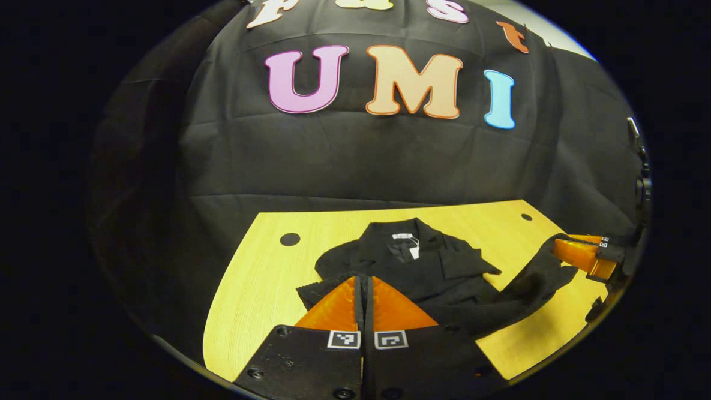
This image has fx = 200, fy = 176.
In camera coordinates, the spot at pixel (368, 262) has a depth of 14.3 inches.
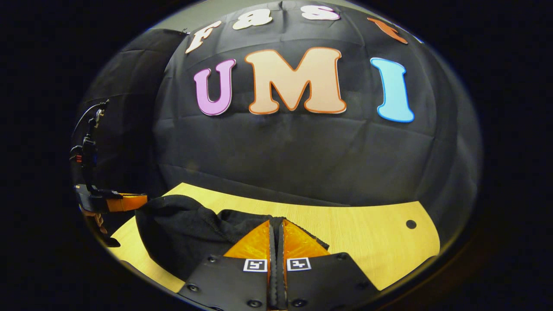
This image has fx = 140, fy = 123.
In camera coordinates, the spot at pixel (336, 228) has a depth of 12.5 inches.
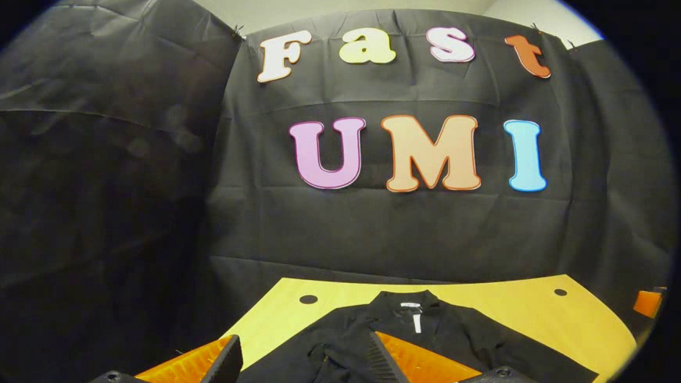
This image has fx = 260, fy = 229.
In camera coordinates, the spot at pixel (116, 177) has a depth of 17.6 inches.
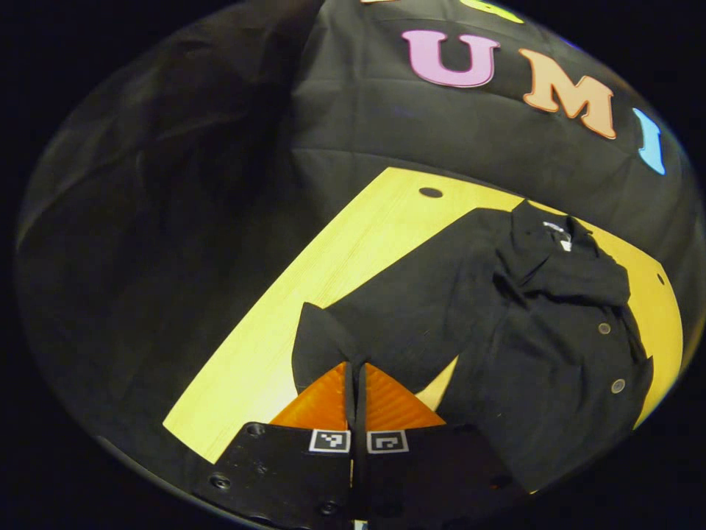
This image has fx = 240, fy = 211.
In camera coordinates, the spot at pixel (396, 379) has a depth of 6.5 inches.
